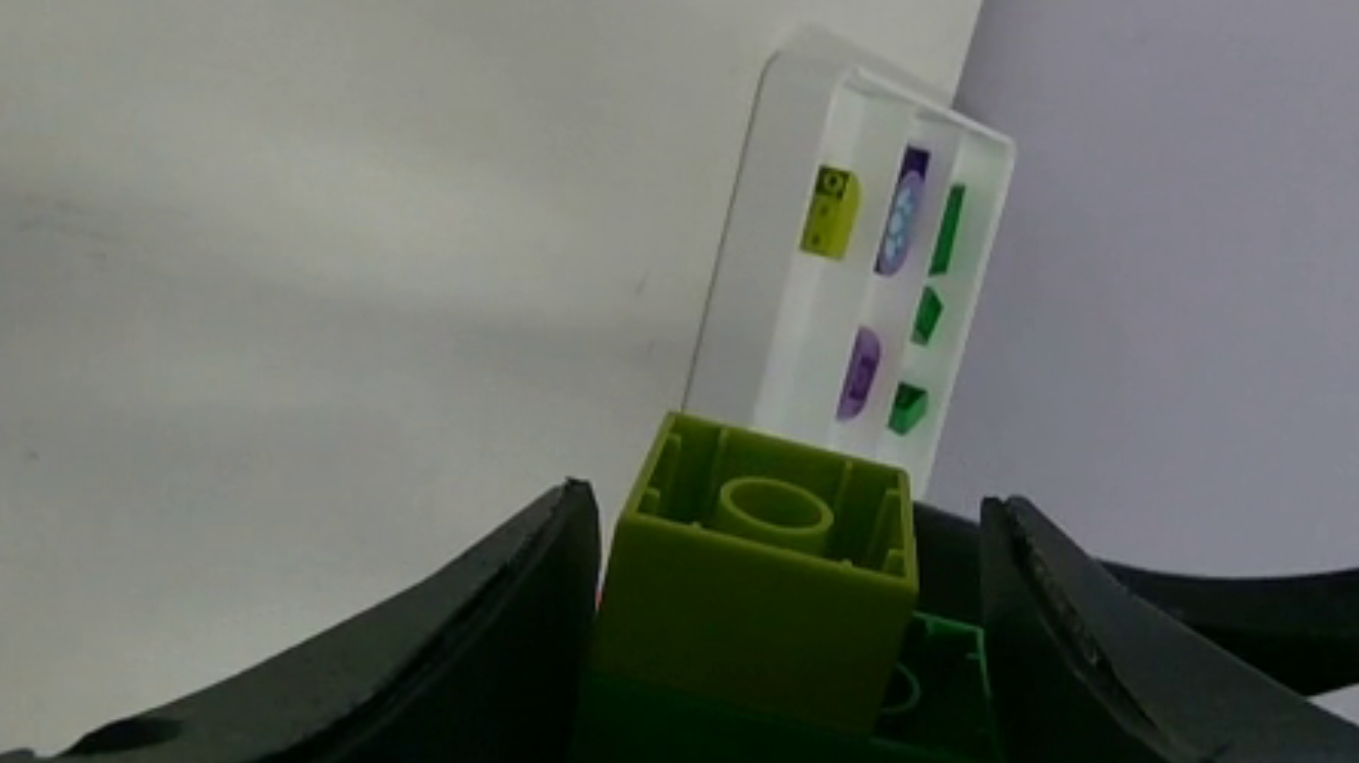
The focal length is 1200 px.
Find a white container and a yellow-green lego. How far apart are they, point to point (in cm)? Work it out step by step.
White container: pixel (755, 315), depth ≈ 60.1 cm
Yellow-green lego: pixel (835, 187), depth ≈ 63.1 cm
Offset in the image plane ≈ 7.9 cm
Depth offset = 63.1 − 60.1 = 3.0 cm
Distance = √(offset in the image plane² + depth offset²) = √(7.9² + 3.0²) = 8.5 cm
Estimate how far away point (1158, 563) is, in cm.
77.6
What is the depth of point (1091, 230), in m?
0.800
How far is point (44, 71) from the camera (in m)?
0.304
